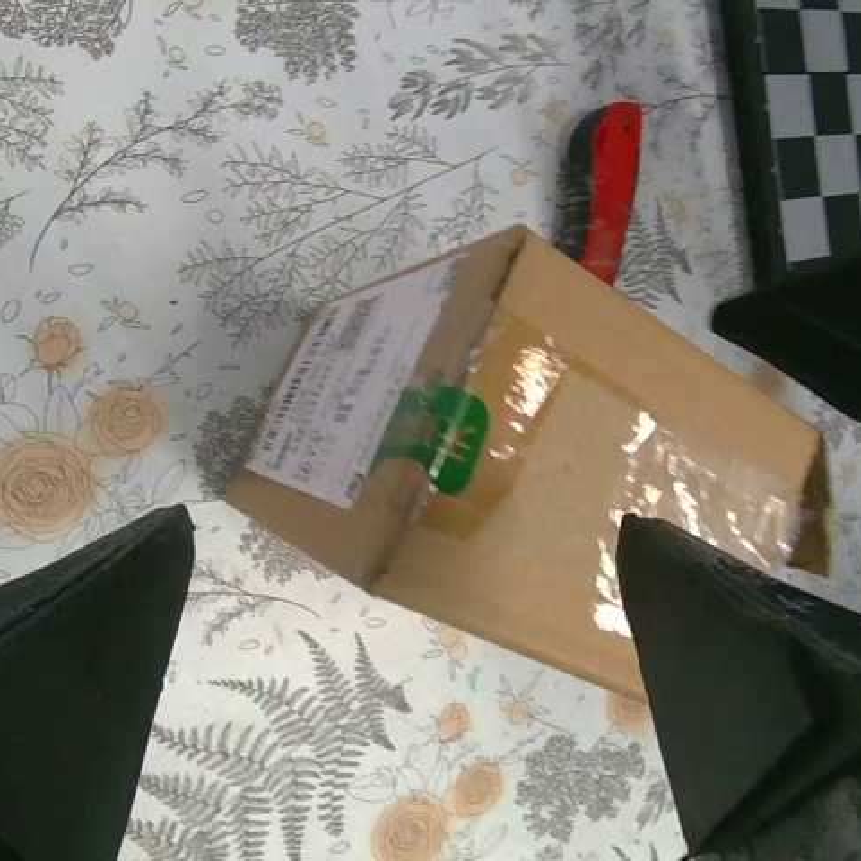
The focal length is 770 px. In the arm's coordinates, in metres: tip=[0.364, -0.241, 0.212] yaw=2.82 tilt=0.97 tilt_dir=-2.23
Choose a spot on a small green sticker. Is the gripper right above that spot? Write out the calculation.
Small green sticker: pixel (442, 420)
Spot straight below the gripper: (203, 491)
Error right in the picture: about 0.017 m
Error up in the picture: about 0.024 m
Picture right, in the arm's axes = (cos(yaw), sin(yaw)) = (cos(2.82), sin(2.82)) = (-0.949, 0.316)
Picture up, in the arm's axes = (-sin(yaw), cos(yaw)) = (-0.316, -0.949)
Move = error right * picture right + error up * picture up = 0.017 * (-0.949, 0.316) + 0.024 * (-0.316, -0.949) = (-0.024, -0.017) m
Target = tip + move = (0.364, -0.241) + (-0.024, -0.017) = (0.340, -0.258) m
Length of the move = sqrt((-0.024)^2 + (-0.017)^2) = 0.029 m
Lined up (within 0.02 m)? 0.029 >= 0.02, so no
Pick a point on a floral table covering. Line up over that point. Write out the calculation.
Floral table covering: pixel (18, 205)
Spot straight below the gripper: (203, 491)
Error right in the picture: about -0.073 m
Error up in the picture: about 0.111 m
Picture right, in the arm's axes = (cos(yaw), sin(yaw)) = (cos(2.82), sin(2.82)) = (-0.949, 0.316)
Picture up, in the arm's axes = (-sin(yaw), cos(yaw)) = (-0.316, -0.949)
Move = error right * picture right + error up * picture up = -0.073 * (-0.949, 0.316) + 0.111 * (-0.316, -0.949) = (0.034, -0.128) m
Target = tip + move = (0.364, -0.241) + (0.034, -0.128) = (0.398, -0.369) m
Length of the move = sqrt(0.034^2 + (-0.128)^2) = 0.132 m
Lined up to begin with (within 0.02 m)? 0.132 >= 0.02, so no
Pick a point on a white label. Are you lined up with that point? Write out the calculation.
White label: pixel (347, 377)
Spot straight below the gripper: (203, 491)
Error right in the picture: about 0.023 m
Error up in the picture: about 0.040 m
Picture right, in the arm's axes = (cos(yaw), sin(yaw)) = (cos(2.82), sin(2.82)) = (-0.949, 0.316)
Picture up, in the arm's axes = (-sin(yaw), cos(yaw)) = (-0.316, -0.949)
Move = error right * picture right + error up * picture up = 0.023 * (-0.949, 0.316) + 0.040 * (-0.316, -0.949) = (-0.034, -0.031) m
Target = tip + move = (0.364, -0.241) + (-0.034, -0.031) = (0.330, -0.272) m
Length of the move = sqrt((-0.034)^2 + (-0.031)^2) = 0.046 m
Lined up (within 0.02 m)? 0.046 >= 0.02, so no
